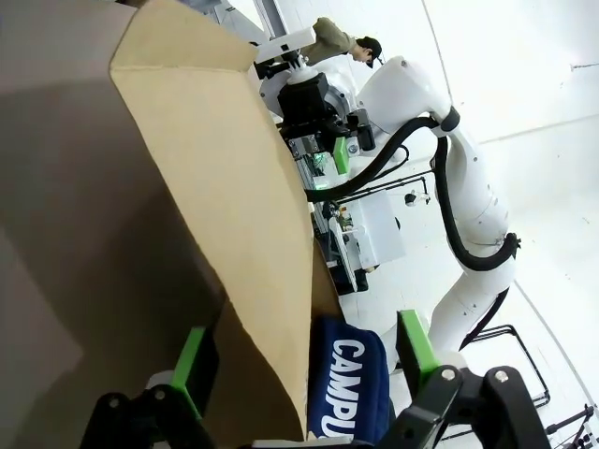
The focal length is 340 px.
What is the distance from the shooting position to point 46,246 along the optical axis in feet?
0.407

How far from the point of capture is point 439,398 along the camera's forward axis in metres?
0.085

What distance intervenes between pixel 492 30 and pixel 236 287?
169.79 inches

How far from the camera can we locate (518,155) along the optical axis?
366.0cm

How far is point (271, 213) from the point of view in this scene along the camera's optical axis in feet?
0.632

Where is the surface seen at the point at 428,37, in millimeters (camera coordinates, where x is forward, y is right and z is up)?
(3152, 1410, 2121)

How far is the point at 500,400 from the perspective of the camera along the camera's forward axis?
0.079m

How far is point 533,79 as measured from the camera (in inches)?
124.49

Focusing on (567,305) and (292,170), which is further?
(567,305)

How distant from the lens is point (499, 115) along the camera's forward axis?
3461 mm

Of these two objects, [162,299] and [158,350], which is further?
[162,299]

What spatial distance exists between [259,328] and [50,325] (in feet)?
0.308

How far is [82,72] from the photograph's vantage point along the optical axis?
166 millimetres

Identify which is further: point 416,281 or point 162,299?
point 416,281

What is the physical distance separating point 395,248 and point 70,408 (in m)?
2.468

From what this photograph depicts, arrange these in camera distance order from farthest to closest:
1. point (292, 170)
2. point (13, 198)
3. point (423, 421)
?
point (292, 170), point (13, 198), point (423, 421)

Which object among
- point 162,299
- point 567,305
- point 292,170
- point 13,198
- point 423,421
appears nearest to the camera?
point 423,421

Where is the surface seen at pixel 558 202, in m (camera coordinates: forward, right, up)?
(3.816, 3.649, 0.384)

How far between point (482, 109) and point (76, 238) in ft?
14.005

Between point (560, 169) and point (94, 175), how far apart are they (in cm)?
514.2

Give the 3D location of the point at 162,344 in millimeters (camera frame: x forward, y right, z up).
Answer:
(192, -87, -72)

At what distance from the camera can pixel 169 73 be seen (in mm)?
110

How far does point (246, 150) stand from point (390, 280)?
362.5 cm
